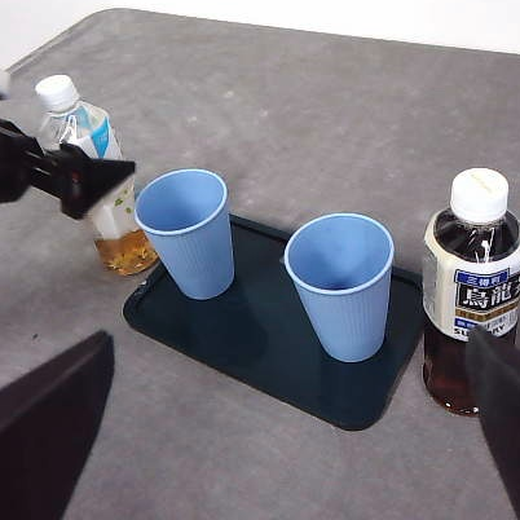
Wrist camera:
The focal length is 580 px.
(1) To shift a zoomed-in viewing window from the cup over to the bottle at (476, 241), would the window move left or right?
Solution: right
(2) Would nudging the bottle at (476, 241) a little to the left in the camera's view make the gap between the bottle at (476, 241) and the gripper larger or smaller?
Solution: smaller
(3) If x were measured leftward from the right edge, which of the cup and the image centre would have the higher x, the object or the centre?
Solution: the centre
